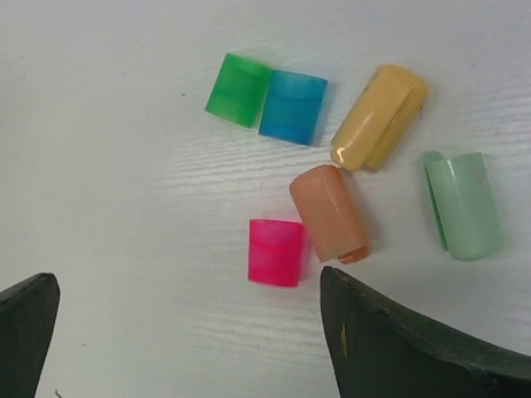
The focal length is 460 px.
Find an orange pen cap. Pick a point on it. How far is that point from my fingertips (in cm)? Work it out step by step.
Where the fingertips would meet: pixel (187, 280), depth: about 14.9 cm
Orange pen cap: pixel (322, 198), depth: about 19.6 cm
Ahead = object depth - fingertip depth = 19.6 - 14.9 = 4.7 cm
Right of the fingertips: about 5.7 cm
Down from the fingertips: about -2.9 cm
Straight-line distance = sqrt(ahead^2 + right^2 + down^2) = sqrt(4.7^2 + 5.7^2 + (-2.9)^2) = 7.9 cm
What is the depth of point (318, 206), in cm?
19.7
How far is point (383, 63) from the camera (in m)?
0.193
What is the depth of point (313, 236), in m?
0.200
